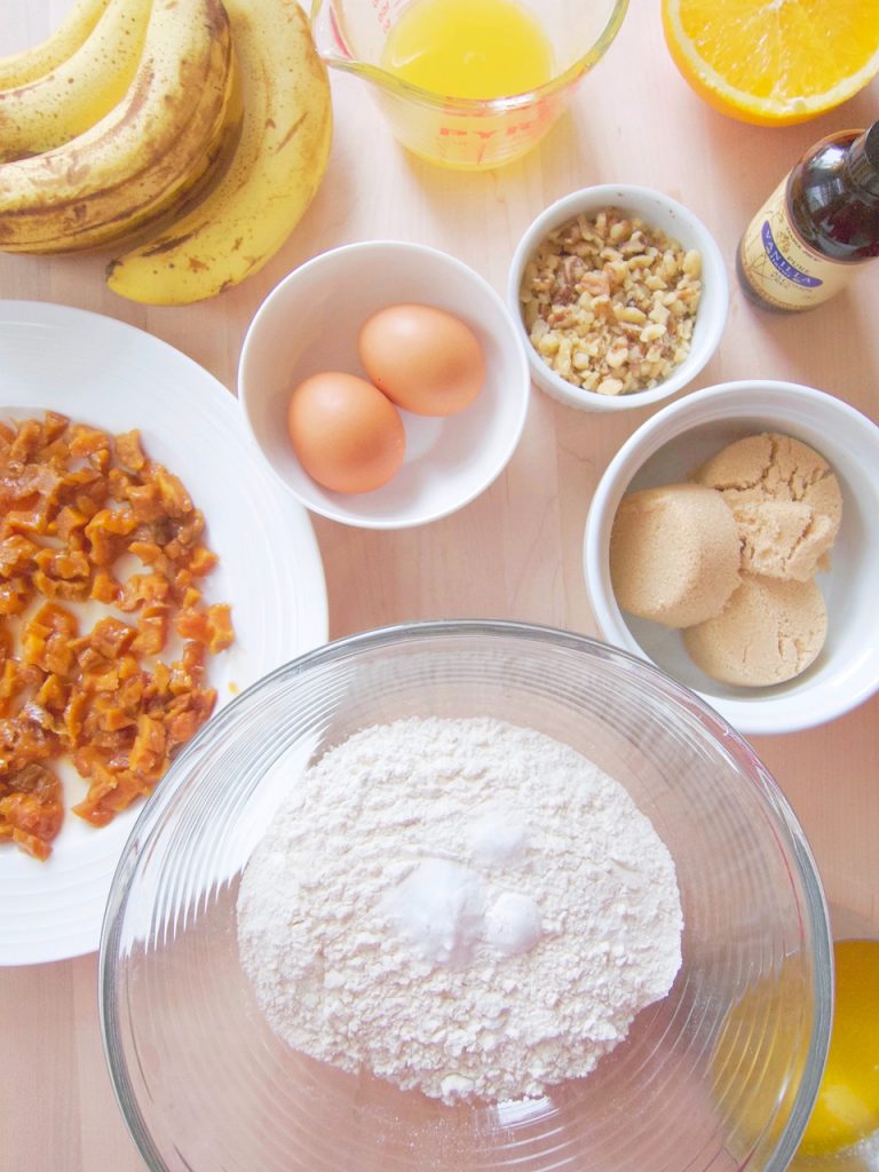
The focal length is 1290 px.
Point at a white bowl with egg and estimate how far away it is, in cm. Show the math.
Position in the image: (332, 346)
Endpoints: (283, 280), (491, 482)
Span in the image = sqrt((491 - 283)**2 + (482 - 280)**2) = 290 px
True span ~ 12.0 cm
Distance from the camera = focal length * true span / span in the image = 1290 * 12.0 / 290 = 53.4 cm
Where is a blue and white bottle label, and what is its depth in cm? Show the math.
Position in the image: (786, 259)
Endpoints: (754, 215), (818, 303)
Span in the image = sqrt((818 - 754)**2 + (303 - 215)**2) = 109 px
True span ~ 4.3 cm
Distance from the camera = focal length * true span / span in the image = 1290 * 4.3 / 109 = 50.9 cm
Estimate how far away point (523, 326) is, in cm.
52.4
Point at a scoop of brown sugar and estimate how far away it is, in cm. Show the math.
Position in the image: (674, 553)
Endpoints: (674, 484), (674, 626)
Span in the image = 626 - 484 = 142 px
True span ~ 5.6 cm
Distance from the camera = focal length * true span / span in the image = 1290 * 5.6 / 142 = 50.9 cm
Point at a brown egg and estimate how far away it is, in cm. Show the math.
Position in the image: (422, 358)
Endpoints: (363, 325), (480, 390)
Span in the image = sqrt((480 - 363)**2 + (390 - 325)**2) = 134 px
True span ~ 5.3 cm
Distance from the camera = focal length * true span / span in the image = 1290 * 5.3 / 134 = 51.0 cm
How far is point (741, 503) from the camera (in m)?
0.521
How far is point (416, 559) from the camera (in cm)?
54.7
